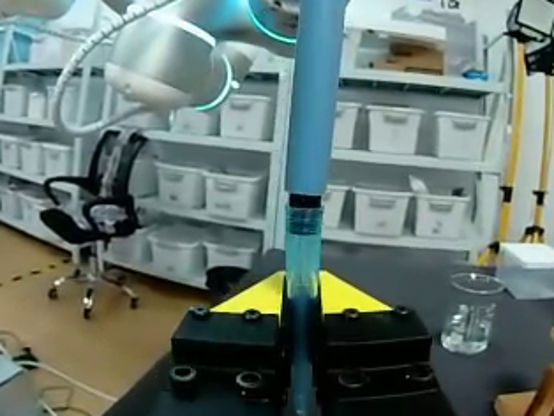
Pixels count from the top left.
(1) Please identify which of the surface at (157, 372) and the surface at (410, 4) is nearest the camera.
Solution: the surface at (157, 372)
(2) Checking: how far is the surface at (22, 94) from my camera right now, in feet?
Solution: 7.7 feet
(3) Tell me the distance between the camera and the surface at (419, 173). I need it in feet.
Solution: 6.9 feet
